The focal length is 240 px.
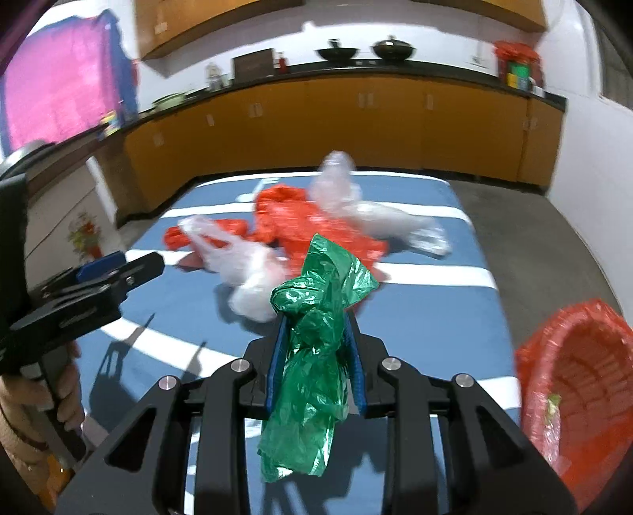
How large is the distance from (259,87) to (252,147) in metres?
0.466

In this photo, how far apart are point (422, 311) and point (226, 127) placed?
1868mm

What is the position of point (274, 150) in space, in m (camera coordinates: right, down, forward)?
(-0.303, -0.780, 1.637)

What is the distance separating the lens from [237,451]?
4.4cm

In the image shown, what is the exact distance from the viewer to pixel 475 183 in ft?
4.723

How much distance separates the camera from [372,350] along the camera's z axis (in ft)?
0.287

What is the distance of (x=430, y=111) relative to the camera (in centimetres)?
120.8

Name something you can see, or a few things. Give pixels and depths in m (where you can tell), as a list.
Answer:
- white bag (245, 269): 0.205 m
- crumpled green bag (317, 317): 0.106 m
- red woven basket (573, 376)
- clear bag (340, 186)

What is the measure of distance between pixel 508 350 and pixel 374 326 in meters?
0.131

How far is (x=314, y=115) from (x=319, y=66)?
64.9 cm

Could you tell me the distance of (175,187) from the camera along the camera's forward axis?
1.718m

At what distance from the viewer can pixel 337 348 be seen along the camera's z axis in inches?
4.08

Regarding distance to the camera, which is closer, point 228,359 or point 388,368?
point 388,368

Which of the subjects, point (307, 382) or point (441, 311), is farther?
point (441, 311)

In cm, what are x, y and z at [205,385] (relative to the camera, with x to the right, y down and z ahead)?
(-3.8, 4.3, 6.9)

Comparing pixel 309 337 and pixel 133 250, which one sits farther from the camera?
pixel 133 250

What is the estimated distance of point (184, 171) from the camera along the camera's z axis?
1.778 m

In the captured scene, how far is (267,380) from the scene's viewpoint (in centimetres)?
7.3
